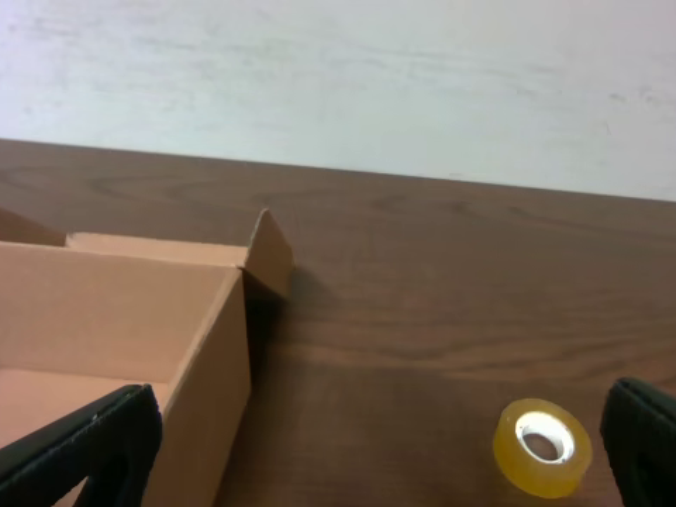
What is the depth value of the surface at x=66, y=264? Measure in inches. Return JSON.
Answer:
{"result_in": 10.5}
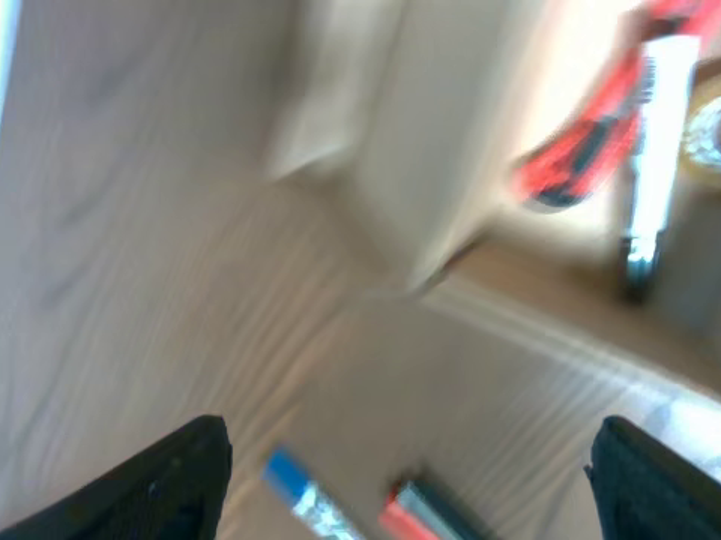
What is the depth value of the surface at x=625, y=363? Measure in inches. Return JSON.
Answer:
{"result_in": 7.3}
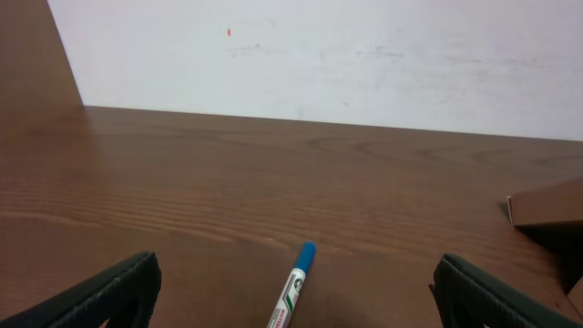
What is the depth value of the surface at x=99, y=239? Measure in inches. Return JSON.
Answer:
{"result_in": 12.9}
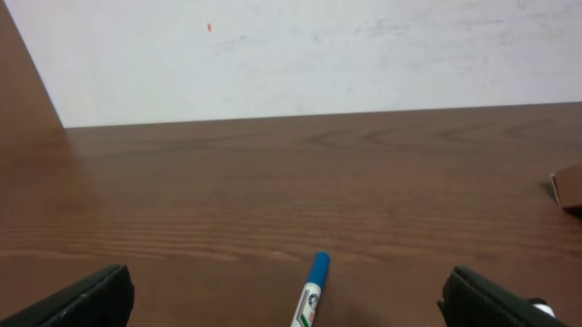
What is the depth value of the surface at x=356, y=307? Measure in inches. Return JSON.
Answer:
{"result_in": 10.8}
